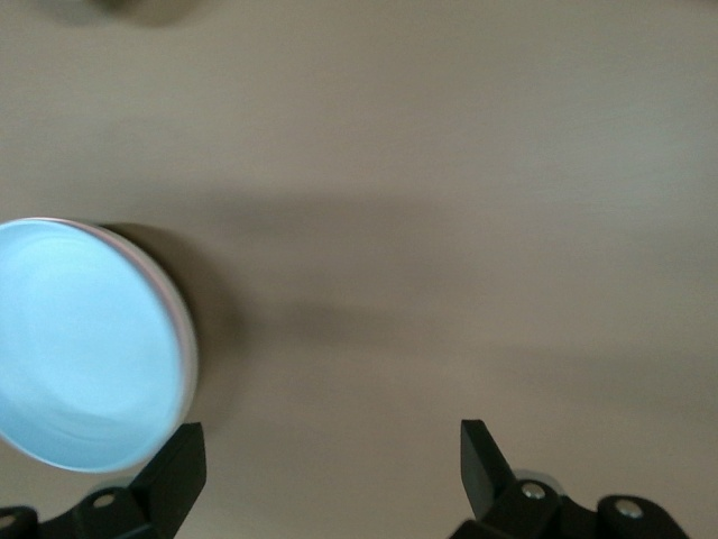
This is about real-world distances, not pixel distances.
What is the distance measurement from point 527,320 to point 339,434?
16.9cm

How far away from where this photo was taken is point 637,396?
296 millimetres

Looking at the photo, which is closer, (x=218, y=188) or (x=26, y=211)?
(x=218, y=188)

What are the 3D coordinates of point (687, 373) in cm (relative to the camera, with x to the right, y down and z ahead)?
(21.7, 6.8, 28.7)

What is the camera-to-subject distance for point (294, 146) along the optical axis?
1.007ft

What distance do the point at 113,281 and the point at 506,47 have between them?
321 mm

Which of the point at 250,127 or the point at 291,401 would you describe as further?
the point at 291,401

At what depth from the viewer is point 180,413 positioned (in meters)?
0.33

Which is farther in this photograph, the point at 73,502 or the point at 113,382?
the point at 73,502

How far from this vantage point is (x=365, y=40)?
28.6 cm

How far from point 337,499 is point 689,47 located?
0.40m

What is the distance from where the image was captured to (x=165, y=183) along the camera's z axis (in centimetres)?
32.7

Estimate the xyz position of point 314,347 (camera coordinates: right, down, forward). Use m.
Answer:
(-0.036, 0.058, 0.333)

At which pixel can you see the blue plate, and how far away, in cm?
(84,343), 34.5 cm

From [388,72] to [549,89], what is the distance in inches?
4.05

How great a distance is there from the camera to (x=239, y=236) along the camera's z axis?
0.33 m

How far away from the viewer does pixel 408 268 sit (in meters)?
0.31

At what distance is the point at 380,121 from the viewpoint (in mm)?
294
